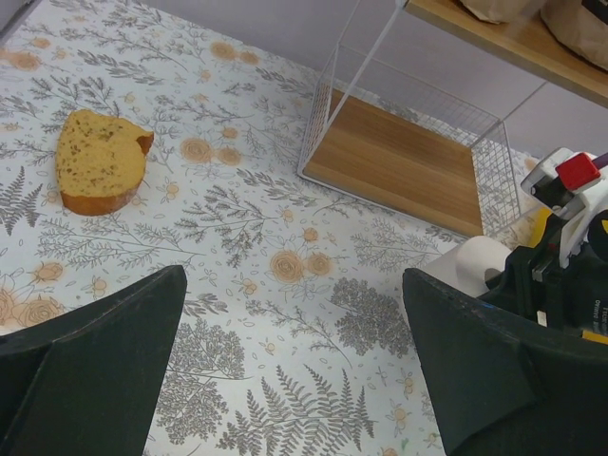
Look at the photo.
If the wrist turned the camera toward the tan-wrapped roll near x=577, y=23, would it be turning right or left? Right
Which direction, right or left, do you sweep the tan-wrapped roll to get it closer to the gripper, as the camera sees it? Left
